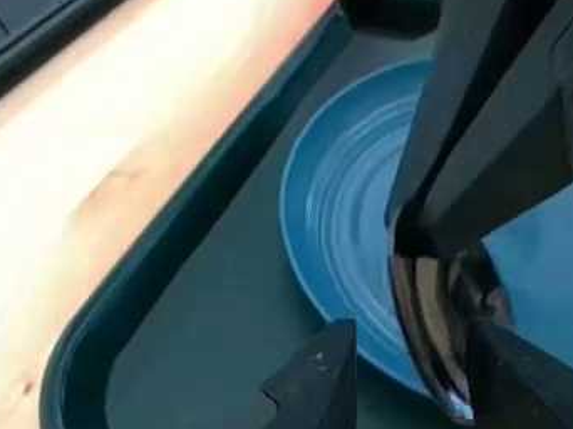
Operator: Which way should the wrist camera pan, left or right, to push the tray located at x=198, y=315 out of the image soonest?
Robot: Right
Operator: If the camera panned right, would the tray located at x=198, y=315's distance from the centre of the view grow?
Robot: Yes
